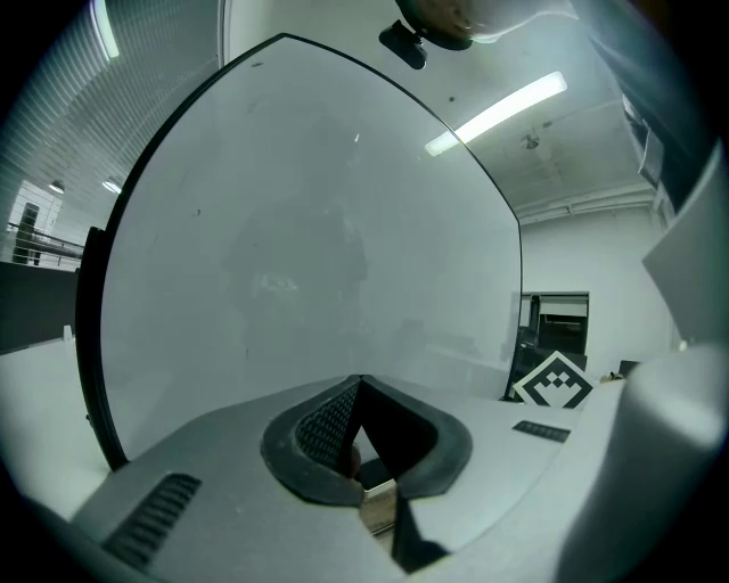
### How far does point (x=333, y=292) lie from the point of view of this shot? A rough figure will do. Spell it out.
Nineteen centimetres.

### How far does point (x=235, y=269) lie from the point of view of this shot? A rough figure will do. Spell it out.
Fourteen centimetres.

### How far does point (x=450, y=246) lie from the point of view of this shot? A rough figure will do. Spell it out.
Thirty centimetres.

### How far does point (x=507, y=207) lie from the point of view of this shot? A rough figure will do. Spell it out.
Fifty-two centimetres.

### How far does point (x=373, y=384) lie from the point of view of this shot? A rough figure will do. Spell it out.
Nine centimetres.

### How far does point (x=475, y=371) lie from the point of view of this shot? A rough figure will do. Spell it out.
Thirty-seven centimetres.

